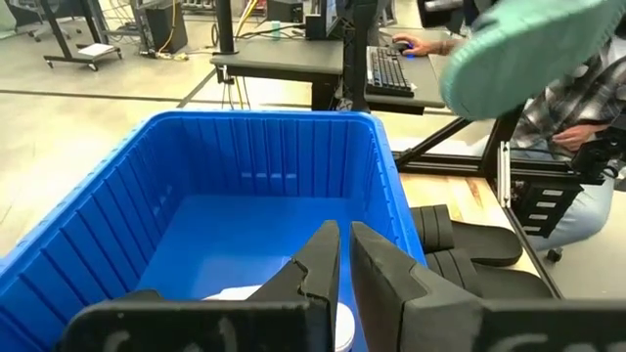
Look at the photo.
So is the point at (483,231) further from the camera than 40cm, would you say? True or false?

true

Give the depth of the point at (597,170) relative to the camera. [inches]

29.9in

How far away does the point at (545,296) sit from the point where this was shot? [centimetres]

49.5cm

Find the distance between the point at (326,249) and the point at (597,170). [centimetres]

96.3cm

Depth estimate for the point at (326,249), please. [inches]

3.2in

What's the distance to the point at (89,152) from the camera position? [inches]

87.0in

